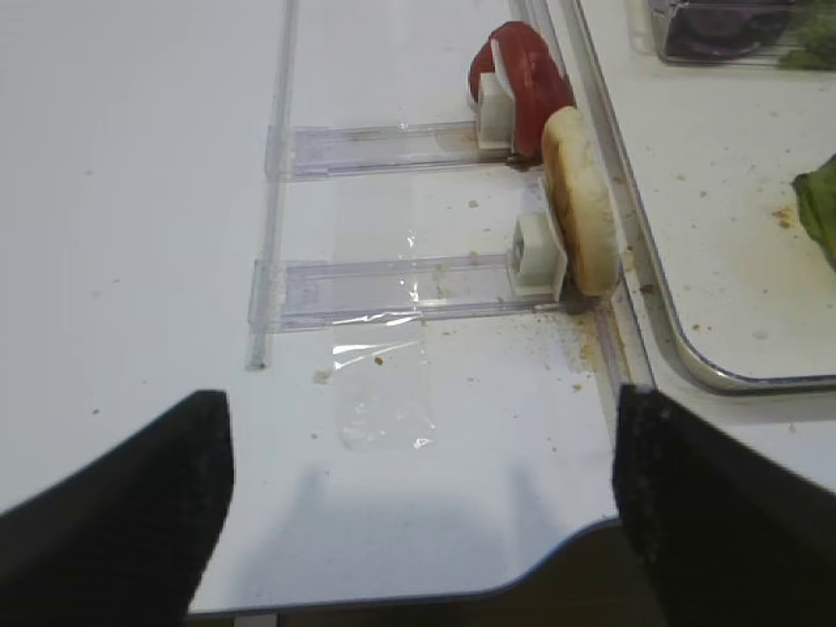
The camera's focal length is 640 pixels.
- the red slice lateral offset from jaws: right: 2.5 inches
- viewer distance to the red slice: 13.1 inches
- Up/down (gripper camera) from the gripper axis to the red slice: up
